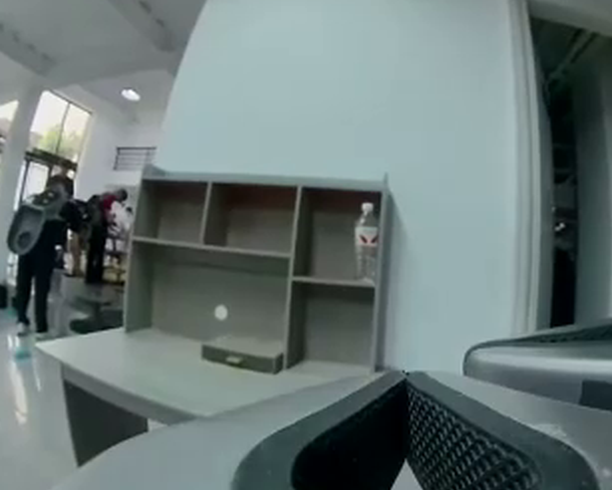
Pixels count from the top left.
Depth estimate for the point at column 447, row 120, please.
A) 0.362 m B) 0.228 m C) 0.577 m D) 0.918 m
D
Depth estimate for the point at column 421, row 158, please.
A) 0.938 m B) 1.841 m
A
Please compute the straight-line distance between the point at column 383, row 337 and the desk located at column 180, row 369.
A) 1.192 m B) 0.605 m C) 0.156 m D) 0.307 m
B
